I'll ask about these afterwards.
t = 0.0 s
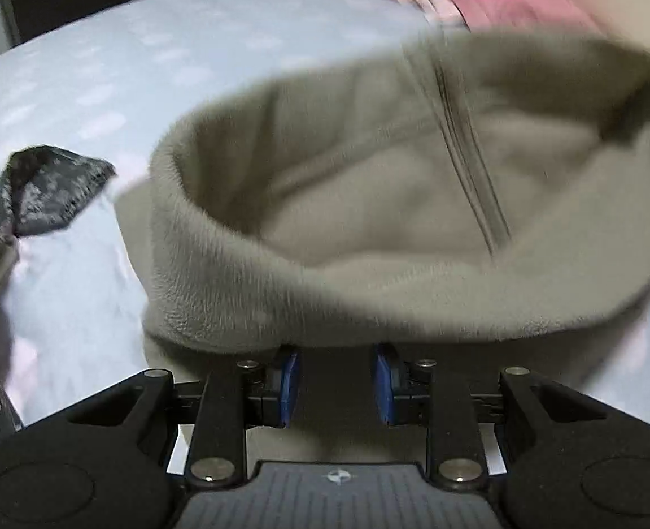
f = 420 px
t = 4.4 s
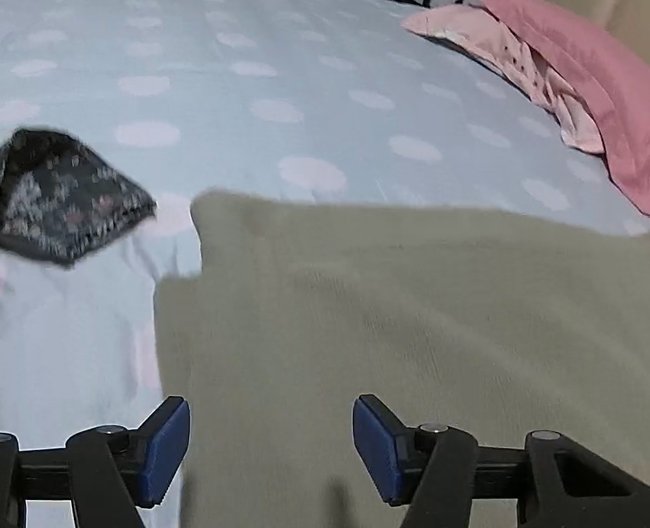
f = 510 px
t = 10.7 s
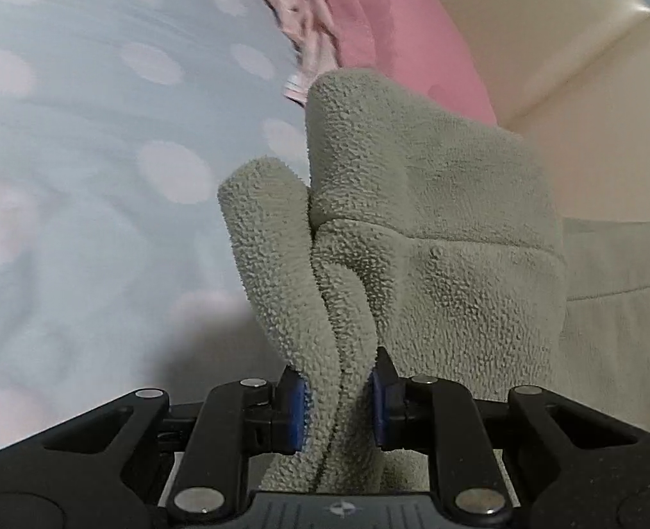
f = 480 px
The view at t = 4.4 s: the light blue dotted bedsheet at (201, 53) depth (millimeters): 745
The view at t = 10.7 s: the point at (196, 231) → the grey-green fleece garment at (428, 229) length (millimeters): 261
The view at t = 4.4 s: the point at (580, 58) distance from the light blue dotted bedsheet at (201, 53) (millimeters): 746
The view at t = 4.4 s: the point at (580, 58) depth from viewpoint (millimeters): 899
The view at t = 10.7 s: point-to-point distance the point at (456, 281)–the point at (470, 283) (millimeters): 5
